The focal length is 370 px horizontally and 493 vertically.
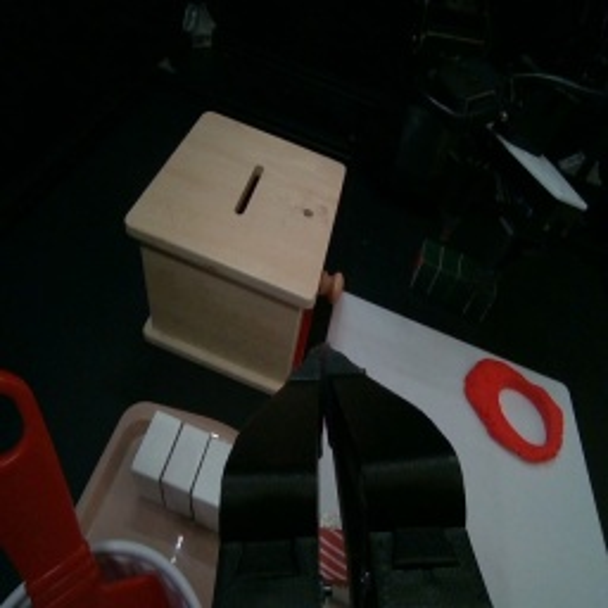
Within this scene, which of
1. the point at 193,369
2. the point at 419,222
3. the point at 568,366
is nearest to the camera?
the point at 193,369

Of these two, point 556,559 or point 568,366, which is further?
point 568,366

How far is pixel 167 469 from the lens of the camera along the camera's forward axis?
0.808 ft

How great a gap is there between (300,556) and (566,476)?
377 millimetres

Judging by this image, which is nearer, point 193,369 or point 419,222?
point 193,369

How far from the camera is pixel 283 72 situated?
63.7 centimetres

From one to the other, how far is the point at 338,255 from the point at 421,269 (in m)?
0.096

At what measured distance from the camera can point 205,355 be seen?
1.085 ft

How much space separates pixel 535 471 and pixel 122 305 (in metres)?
0.403

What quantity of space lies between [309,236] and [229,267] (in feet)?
0.220

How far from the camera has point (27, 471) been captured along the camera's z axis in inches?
4.89

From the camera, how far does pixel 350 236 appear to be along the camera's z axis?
0.464m

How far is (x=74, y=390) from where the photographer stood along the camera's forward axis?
0.302m

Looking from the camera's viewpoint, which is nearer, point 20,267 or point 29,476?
point 29,476

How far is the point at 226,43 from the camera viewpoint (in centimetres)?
65.3

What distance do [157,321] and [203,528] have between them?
0.137 metres

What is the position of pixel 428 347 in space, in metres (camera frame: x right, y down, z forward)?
(0.130, 0.032, 0.392)

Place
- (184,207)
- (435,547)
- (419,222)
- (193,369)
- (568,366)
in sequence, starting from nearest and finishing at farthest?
(435,547) → (184,207) → (193,369) → (568,366) → (419,222)

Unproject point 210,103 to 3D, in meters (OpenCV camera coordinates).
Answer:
(-0.141, -0.228, 0.551)

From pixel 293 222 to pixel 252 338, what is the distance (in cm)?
7.7

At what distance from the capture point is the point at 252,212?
291 millimetres

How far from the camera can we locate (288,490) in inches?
2.83

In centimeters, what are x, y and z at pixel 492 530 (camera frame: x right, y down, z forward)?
(15.5, 13.9, 30.5)
